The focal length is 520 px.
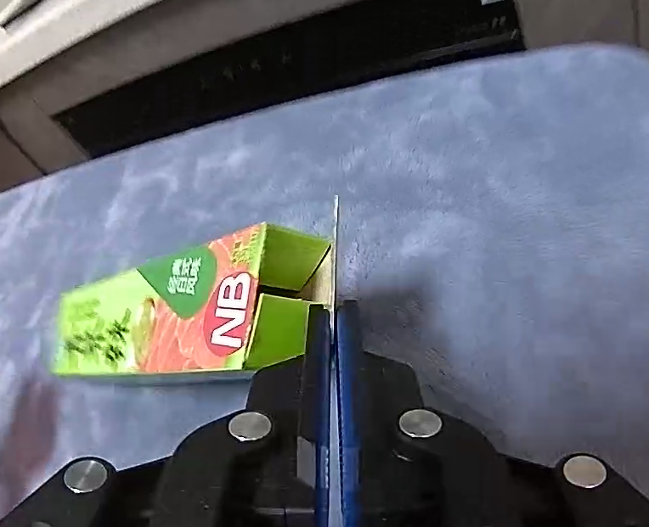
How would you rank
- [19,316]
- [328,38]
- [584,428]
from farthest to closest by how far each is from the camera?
1. [328,38]
2. [19,316]
3. [584,428]

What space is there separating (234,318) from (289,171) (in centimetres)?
13.9

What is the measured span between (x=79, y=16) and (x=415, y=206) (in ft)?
1.50

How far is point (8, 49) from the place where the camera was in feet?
1.68

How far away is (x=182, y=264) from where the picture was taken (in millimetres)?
150

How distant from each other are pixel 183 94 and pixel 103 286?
439mm

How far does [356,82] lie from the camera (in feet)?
1.73

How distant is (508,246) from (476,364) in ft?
0.15

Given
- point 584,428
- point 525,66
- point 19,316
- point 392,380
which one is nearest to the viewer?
point 392,380

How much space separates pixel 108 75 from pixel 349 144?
0.43 meters

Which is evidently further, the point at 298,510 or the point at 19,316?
the point at 19,316

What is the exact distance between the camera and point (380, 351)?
0.589 ft

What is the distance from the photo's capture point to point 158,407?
0.21 meters

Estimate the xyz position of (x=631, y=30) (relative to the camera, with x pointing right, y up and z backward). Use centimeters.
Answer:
(30.1, 21.8, -41.2)

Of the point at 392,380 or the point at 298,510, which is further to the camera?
the point at 392,380

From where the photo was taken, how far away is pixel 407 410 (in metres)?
0.09

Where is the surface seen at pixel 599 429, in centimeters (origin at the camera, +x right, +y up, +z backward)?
(7.8, -5.1, -13.3)

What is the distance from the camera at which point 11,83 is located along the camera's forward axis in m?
0.57

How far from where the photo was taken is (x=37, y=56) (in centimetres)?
51.6

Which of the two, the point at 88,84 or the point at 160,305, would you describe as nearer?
the point at 160,305

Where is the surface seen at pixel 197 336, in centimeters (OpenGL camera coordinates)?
(-3.3, -2.0, -13.5)

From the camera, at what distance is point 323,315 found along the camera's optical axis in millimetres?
120

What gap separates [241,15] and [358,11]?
0.12 metres
